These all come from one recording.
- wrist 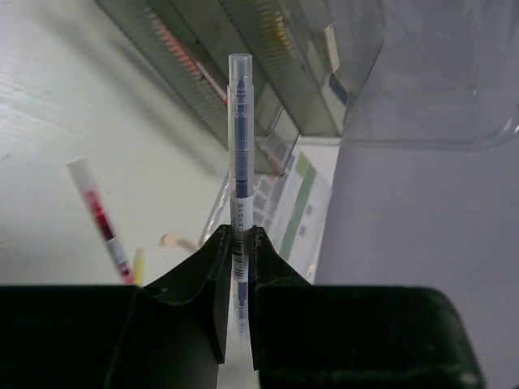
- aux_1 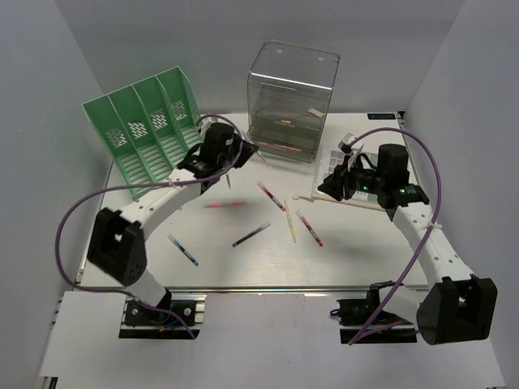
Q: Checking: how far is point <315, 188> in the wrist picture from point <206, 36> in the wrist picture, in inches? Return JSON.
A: {"answer_in": 16.8}
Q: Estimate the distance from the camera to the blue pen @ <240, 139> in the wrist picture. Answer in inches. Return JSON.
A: {"answer_in": 4.9}
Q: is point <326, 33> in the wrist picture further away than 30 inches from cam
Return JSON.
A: {"answer": false}
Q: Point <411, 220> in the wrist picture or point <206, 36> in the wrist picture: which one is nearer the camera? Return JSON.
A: {"answer": "point <206, 36> in the wrist picture"}
